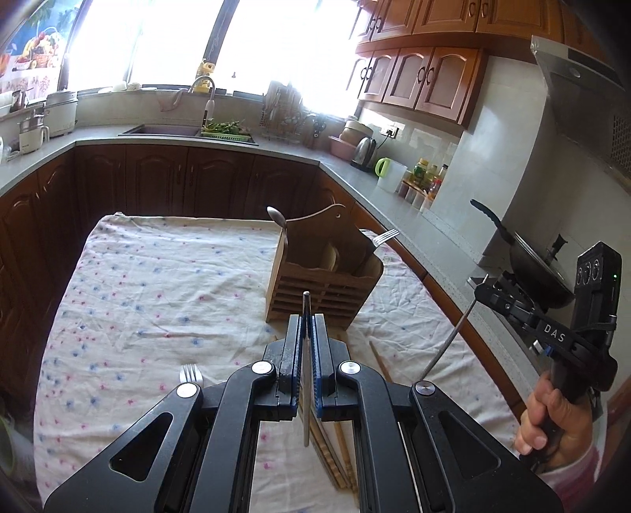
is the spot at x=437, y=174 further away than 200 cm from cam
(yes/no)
no

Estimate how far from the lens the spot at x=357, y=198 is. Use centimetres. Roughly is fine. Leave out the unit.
96

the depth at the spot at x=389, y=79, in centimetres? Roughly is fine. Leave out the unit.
109

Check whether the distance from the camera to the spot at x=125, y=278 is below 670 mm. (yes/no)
yes

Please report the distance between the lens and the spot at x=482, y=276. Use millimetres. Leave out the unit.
659

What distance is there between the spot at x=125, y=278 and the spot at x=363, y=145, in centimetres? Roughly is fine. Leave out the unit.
147

